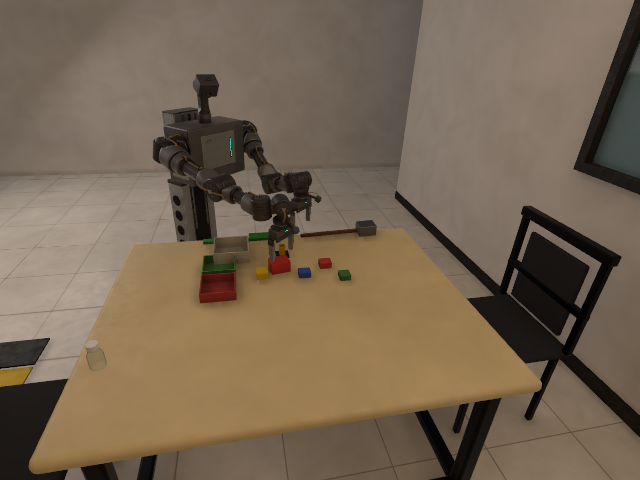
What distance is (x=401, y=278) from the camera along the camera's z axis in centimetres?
156.3

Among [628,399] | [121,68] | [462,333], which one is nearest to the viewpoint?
[462,333]

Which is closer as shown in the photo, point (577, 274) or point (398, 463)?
point (577, 274)

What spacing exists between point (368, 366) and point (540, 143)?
1902mm

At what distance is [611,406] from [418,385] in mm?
1526

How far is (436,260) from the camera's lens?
317.9cm

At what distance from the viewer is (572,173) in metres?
2.064

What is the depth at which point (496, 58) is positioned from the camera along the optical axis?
2.599 m

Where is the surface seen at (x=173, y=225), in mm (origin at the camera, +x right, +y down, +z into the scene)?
(-1387, -137, 3565)

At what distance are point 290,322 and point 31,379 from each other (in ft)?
5.206

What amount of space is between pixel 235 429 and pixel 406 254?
1091mm

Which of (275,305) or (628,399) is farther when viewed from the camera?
(628,399)

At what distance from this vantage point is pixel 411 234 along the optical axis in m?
3.597

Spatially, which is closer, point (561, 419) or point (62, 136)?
point (561, 419)

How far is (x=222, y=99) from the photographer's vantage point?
4.662 m

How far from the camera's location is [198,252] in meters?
1.685

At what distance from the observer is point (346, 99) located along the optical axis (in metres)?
4.972

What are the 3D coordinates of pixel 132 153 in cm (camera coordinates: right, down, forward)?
(-235.9, -108.8, 473.8)

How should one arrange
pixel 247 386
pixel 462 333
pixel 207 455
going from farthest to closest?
1. pixel 207 455
2. pixel 462 333
3. pixel 247 386

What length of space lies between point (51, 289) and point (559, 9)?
361.3cm

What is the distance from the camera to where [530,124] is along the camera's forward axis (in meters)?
2.336

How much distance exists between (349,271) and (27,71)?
4.649 m

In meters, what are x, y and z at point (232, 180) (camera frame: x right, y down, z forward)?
(-0.354, -0.241, 1.523)
